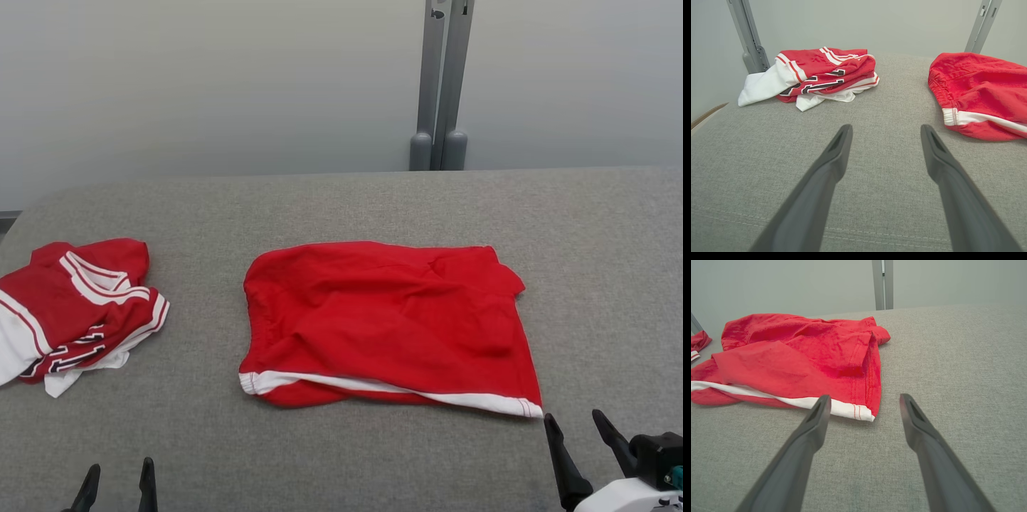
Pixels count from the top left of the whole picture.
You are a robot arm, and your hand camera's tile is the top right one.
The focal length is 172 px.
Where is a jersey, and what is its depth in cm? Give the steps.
Location: (821, 71)
Edges: (744, 85), (876, 73)
Size in pixels = √((876 − 744)² + (85 − 73)²) = 133 px
Actual size ≈ 22.3 cm
Depth = focal length × actual size ÷ size in pixels = 172 × 22.3 ÷ 133 = 28.8 cm
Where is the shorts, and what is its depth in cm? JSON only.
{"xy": [1007, 94], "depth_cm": 24.3}
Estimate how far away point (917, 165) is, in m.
0.210
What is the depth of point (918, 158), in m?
0.216
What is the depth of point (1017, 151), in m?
0.235
